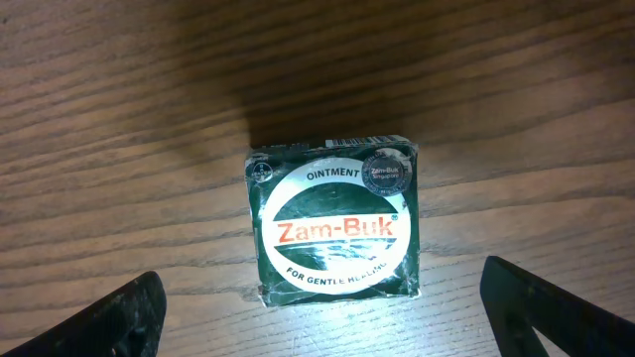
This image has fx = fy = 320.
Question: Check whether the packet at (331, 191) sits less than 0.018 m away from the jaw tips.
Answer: no

